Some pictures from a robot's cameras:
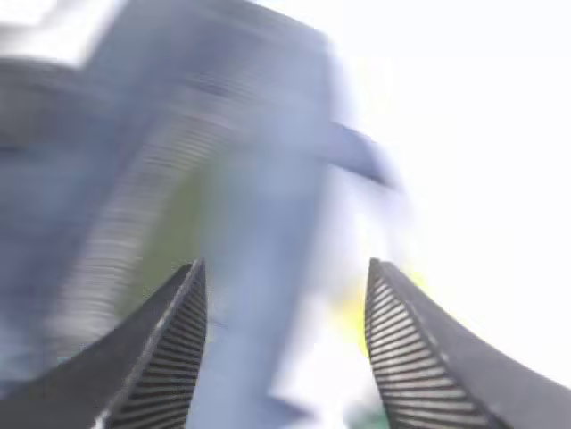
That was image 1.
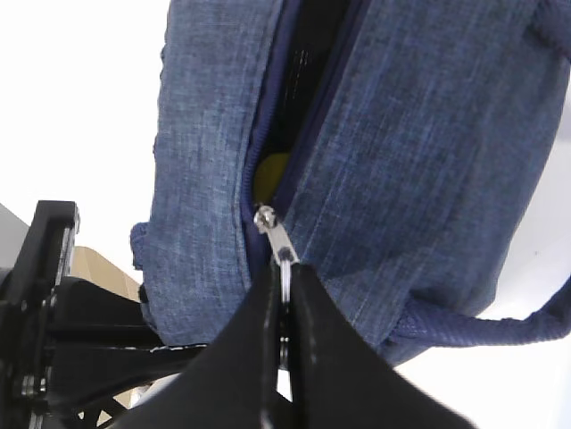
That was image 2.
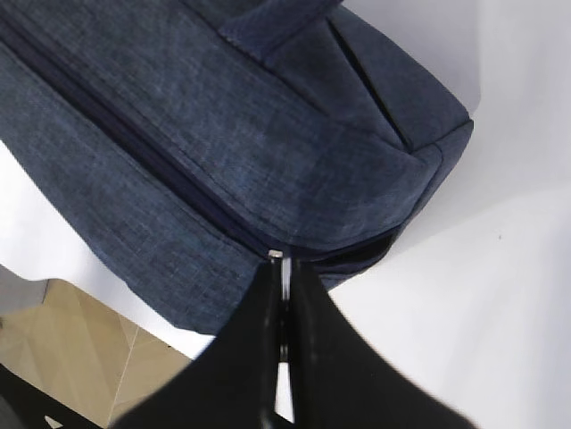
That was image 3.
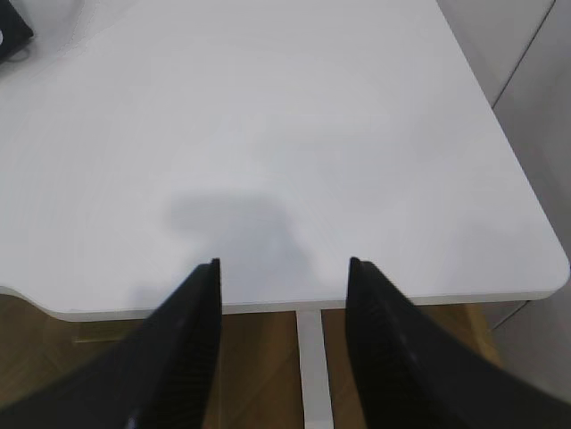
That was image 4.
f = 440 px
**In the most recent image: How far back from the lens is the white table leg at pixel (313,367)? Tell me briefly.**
Estimated at 111.7 cm.

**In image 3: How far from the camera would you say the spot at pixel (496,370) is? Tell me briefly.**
Somewhere near 30.8 cm.

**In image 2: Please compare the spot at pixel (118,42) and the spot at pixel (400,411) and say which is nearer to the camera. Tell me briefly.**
The spot at pixel (400,411) is closest.

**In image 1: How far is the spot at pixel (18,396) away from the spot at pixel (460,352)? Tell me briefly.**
Roughly 7.0 cm.

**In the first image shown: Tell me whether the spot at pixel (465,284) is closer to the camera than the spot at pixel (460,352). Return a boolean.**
false

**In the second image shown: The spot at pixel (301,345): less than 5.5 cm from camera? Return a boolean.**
false

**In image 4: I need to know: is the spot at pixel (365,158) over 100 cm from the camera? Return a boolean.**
false

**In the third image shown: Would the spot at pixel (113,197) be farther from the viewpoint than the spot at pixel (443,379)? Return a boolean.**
false

